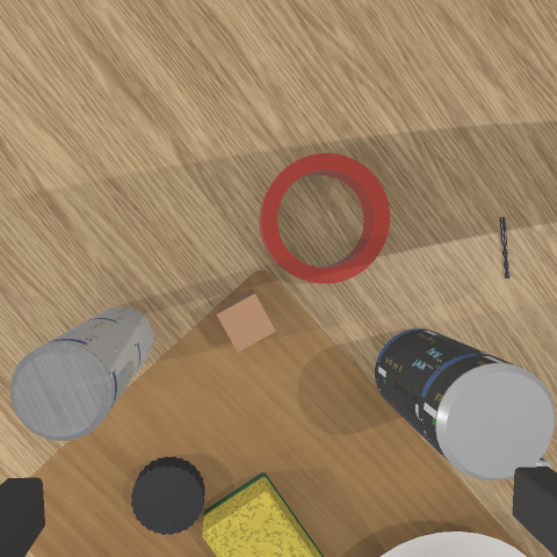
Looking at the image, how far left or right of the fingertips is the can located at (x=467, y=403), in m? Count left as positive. -0.129
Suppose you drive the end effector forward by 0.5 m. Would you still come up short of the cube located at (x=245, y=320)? no
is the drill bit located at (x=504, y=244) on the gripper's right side yes
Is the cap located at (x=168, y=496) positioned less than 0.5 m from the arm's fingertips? yes
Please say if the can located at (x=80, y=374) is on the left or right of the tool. left
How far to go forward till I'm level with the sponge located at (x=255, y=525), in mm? 221
